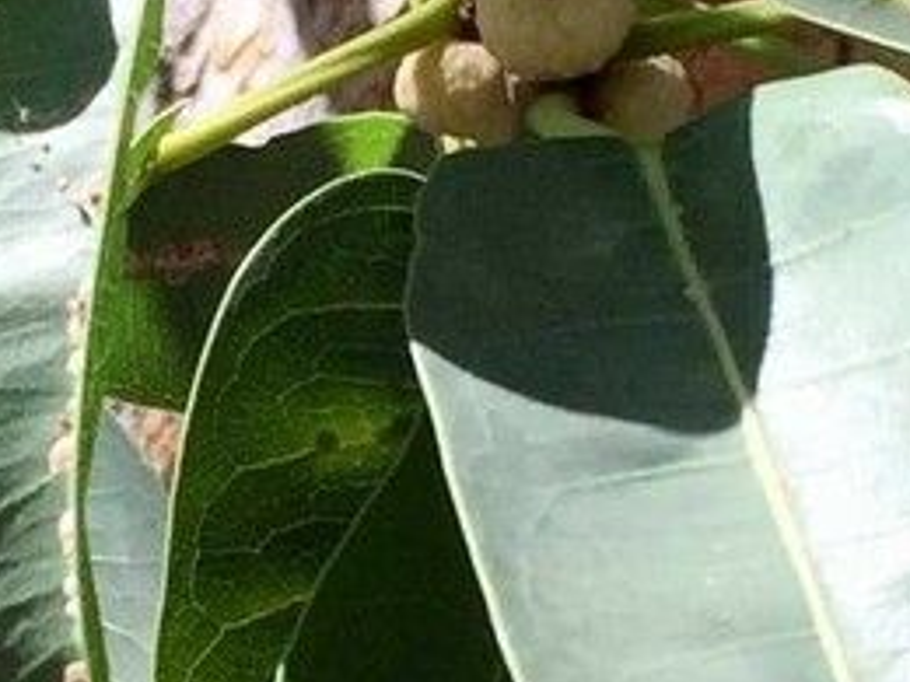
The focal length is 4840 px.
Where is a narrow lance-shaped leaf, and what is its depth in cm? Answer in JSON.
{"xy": [225, 655], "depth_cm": 34.2}
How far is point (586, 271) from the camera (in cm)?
32.0
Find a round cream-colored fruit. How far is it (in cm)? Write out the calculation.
Pixel: (554, 8)
Edges: (477, 19), (635, 1)
Apparent size = √((635 - 477)² + (19 - 1)²) = 159 px
True size ≈ 1.1 cm
Depth = focal length · true size / apparent size = 4840 · 1.1 / 159 = 33.5 cm
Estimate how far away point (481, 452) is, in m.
0.303
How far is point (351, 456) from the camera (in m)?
0.341
